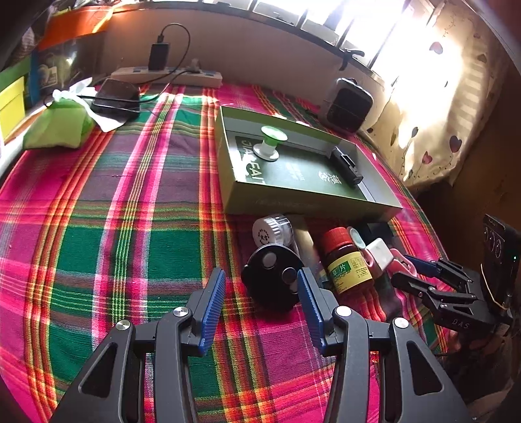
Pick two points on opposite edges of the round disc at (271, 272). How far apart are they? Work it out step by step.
Physical span ≈ 4.5 cm
Edge pixels: (266, 309), (276, 243)
Span in pixels = √((276 - 266)² + (309 - 243)²) = 67 px
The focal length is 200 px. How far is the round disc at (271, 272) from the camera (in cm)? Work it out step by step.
Distance from the camera = focal length × physical span / span in pixels = 200 × 4.5 / 67 = 13.4 cm
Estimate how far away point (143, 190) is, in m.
0.15
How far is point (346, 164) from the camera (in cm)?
27.1
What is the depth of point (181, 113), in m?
0.24
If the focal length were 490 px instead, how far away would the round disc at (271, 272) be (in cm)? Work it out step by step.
Distance from the camera = focal length × physical span / span in pixels = 490 × 4.5 / 67 = 32.9 cm
